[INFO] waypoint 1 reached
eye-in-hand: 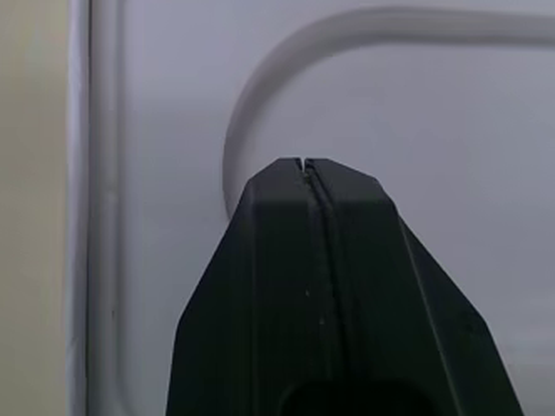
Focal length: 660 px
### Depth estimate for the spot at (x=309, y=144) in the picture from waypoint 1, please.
4.4 in

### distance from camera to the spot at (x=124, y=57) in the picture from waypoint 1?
4.0 in

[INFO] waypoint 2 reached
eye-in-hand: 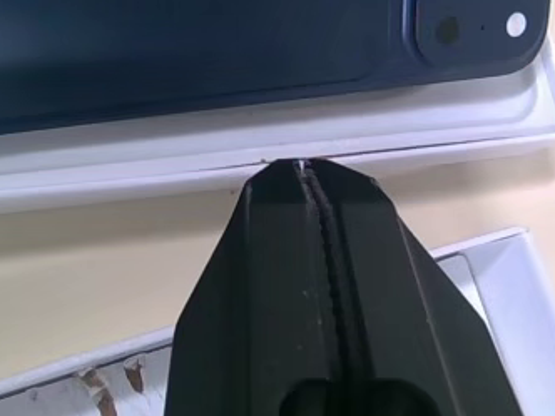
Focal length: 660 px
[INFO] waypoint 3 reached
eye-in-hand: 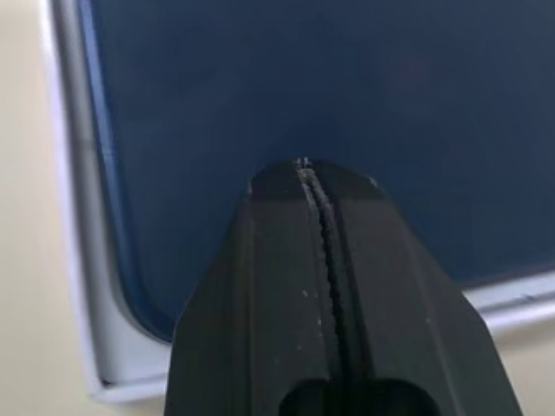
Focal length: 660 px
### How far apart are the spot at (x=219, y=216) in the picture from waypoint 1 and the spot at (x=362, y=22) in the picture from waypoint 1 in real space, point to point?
1.7 in

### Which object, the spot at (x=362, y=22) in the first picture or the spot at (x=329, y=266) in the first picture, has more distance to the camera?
the spot at (x=362, y=22) in the first picture

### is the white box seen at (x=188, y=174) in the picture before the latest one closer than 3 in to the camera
nope

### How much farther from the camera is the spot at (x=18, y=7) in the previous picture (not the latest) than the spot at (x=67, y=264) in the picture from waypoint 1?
0.9 in

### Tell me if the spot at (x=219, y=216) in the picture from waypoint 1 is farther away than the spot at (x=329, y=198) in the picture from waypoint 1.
yep

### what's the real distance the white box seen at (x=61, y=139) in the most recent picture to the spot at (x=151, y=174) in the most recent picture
0.8 in

